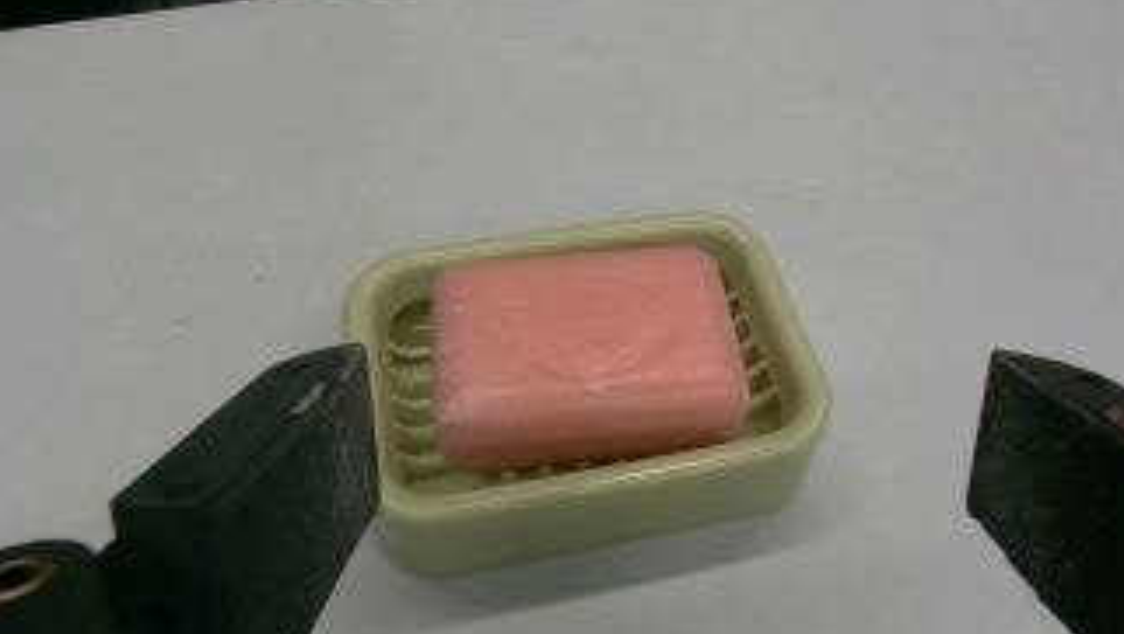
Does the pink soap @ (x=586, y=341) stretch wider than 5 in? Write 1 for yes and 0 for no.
0
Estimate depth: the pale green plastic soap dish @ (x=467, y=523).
17.8 cm
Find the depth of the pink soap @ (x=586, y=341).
18.5 cm
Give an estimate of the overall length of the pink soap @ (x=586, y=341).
7.4 cm
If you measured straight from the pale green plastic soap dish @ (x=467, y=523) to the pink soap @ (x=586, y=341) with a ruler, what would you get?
5.1 cm
